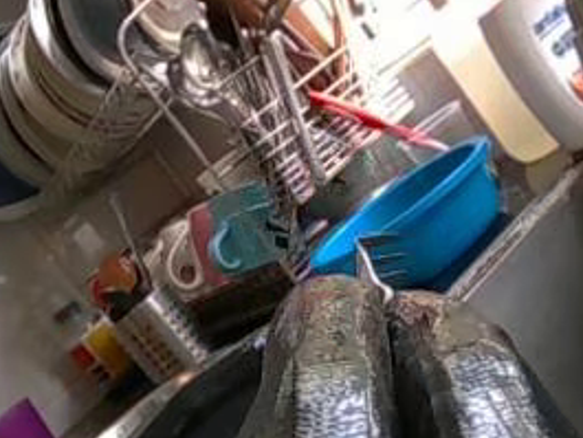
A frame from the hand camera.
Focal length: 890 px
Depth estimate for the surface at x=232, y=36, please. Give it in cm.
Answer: Around 76.6 cm.
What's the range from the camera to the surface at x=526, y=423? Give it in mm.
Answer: Around 66 mm.
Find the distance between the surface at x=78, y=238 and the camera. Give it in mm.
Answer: Looks like 1197 mm.
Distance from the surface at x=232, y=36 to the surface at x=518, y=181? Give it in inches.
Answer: ~10.9 in
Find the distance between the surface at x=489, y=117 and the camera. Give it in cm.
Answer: 73.4 cm.
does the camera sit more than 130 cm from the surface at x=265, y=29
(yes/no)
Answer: no
